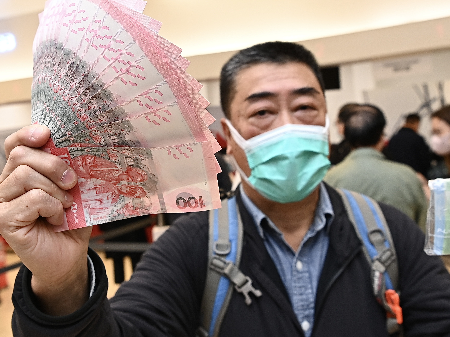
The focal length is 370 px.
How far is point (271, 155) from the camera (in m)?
0.495
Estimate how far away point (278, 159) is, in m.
0.495
